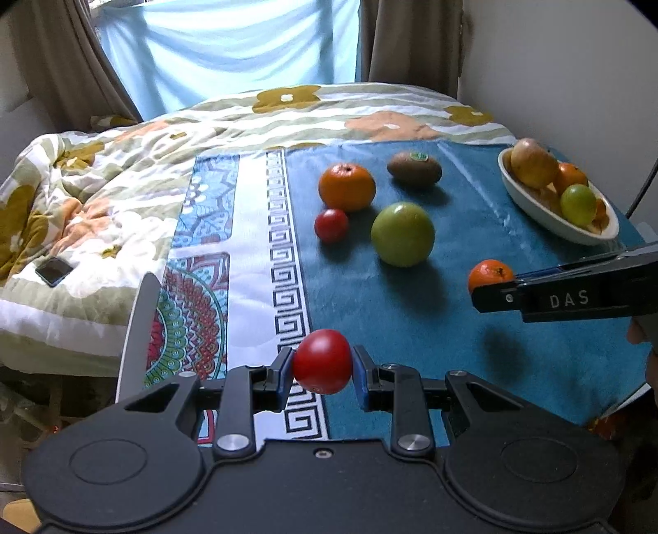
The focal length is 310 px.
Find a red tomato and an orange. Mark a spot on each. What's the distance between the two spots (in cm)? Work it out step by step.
Red tomato: pixel (323, 358), depth ~ 13.3 cm
Orange: pixel (346, 186), depth ~ 28.6 cm
Offset across the image ~ 13.0 cm
Depth offset = 28.6 - 13.3 = 15.3 cm
Distance = sqrt(offset across the image**2 + depth offset**2) = sqrt(13.0**2 + 15.3**2) = 20.1 cm
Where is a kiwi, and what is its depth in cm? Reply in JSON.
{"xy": [414, 169], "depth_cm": 32.1}
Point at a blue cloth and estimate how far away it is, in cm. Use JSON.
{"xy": [177, 54], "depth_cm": 108.1}
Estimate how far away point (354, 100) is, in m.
1.008
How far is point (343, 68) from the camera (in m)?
1.360
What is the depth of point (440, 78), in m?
1.275
